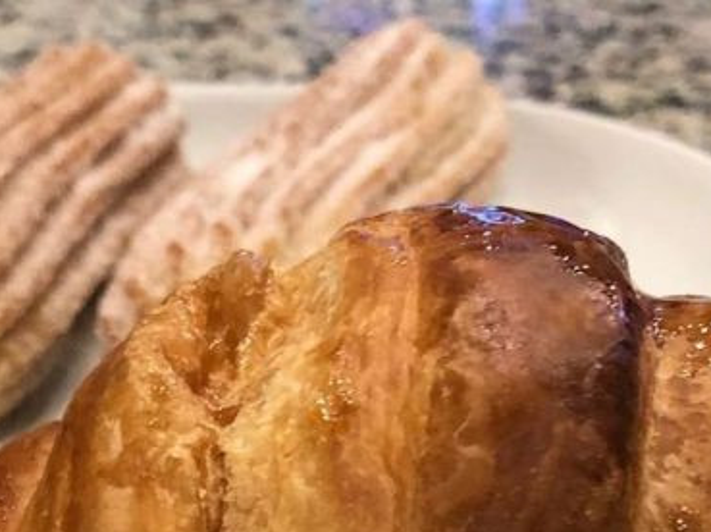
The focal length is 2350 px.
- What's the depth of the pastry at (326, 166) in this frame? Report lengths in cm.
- Approximately 44.2 centimeters.
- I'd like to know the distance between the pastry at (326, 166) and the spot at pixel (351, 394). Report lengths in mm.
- Looks like 195 millimeters.
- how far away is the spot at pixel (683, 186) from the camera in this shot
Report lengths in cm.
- 46.3 centimeters from the camera.
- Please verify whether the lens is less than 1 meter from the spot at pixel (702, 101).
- Yes.
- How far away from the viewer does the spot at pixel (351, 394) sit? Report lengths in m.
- The depth is 0.251 meters.
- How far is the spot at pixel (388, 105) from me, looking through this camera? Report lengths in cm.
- 46.4 centimeters, roughly.
